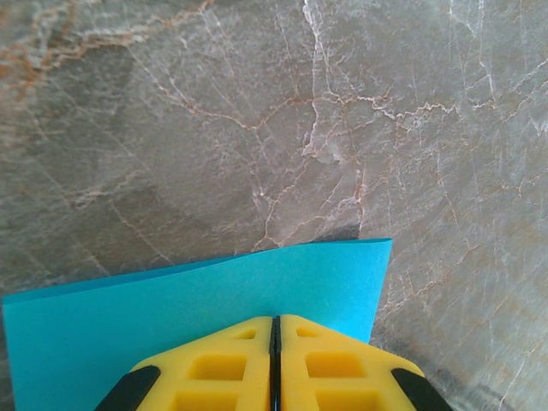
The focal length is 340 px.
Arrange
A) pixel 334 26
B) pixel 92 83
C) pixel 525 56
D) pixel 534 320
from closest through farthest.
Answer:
1. pixel 92 83
2. pixel 334 26
3. pixel 525 56
4. pixel 534 320

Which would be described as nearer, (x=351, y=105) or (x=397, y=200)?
(x=351, y=105)

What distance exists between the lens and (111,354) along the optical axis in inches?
2.67

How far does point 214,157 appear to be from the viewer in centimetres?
7.1

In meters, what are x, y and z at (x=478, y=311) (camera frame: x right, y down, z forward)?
(0.105, 0.053, 0.169)

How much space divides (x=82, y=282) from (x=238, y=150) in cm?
4.1

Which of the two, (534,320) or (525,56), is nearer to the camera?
(525,56)

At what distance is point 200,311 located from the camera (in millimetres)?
77

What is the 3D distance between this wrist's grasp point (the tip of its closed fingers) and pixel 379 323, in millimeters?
49

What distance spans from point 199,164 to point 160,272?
24 mm

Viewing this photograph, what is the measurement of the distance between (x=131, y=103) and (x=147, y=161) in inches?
0.43

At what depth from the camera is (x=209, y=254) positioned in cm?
7.7

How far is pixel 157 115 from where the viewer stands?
0.207 feet

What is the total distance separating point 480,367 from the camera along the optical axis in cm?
19.2

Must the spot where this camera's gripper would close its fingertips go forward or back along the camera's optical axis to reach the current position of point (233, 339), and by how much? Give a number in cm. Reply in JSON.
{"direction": "back", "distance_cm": 1.9}

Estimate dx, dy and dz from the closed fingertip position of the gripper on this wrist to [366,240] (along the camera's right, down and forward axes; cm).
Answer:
(2.9, -2.4, 1.1)

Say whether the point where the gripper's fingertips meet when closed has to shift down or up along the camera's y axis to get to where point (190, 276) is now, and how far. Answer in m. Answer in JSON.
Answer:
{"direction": "up", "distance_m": 0.019}

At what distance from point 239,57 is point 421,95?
0.205 feet

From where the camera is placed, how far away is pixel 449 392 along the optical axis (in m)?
0.176

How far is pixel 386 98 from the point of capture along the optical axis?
9.5 centimetres

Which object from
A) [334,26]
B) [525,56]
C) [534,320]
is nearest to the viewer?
[334,26]

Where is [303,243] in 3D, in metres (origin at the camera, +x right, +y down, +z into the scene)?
(0.009, 0.010, 0.091)

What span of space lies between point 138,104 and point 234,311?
51 millimetres

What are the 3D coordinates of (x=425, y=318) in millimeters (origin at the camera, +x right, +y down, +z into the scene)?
(65, 47, 141)

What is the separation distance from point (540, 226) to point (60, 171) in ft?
0.743

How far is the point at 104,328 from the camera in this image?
6.6 cm
